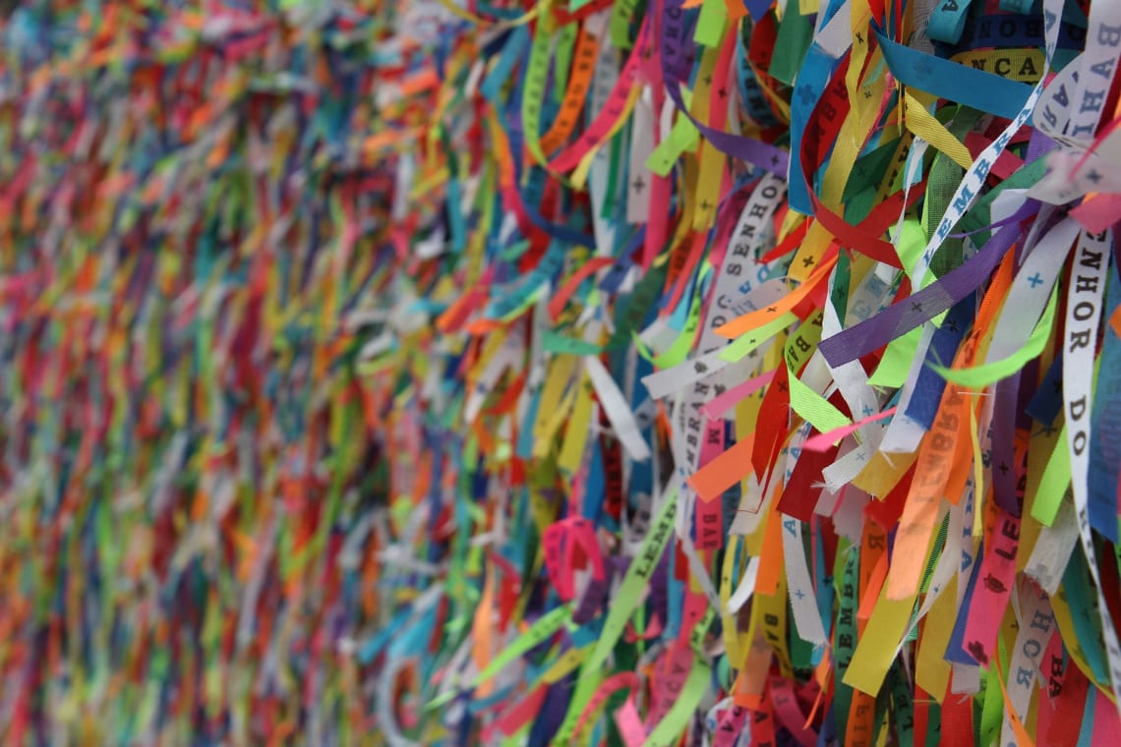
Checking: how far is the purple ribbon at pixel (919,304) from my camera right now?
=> 731 millimetres.
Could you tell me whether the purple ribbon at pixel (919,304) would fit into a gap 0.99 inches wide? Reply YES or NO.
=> YES.
